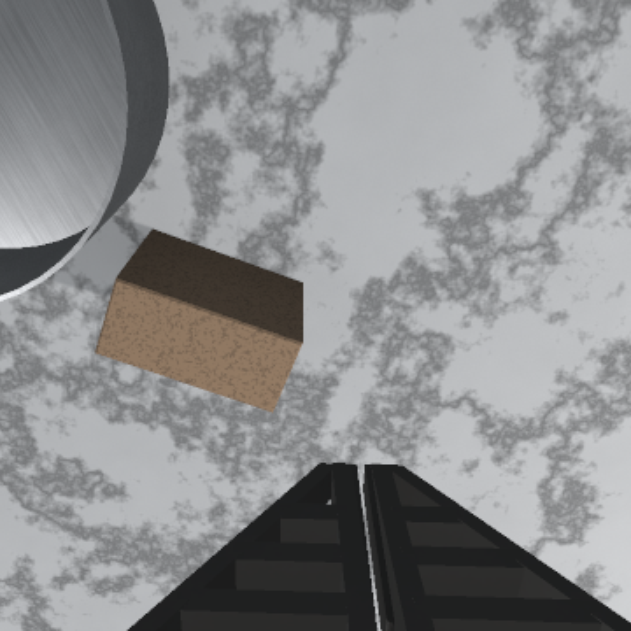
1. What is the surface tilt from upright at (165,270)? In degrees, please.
Approx. 0°.
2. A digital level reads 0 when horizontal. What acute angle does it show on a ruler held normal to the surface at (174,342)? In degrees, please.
Approx. 90°.
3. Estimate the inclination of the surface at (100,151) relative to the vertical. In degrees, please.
Approx. 90°.
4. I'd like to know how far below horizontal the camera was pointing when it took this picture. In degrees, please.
Approx. 66°.
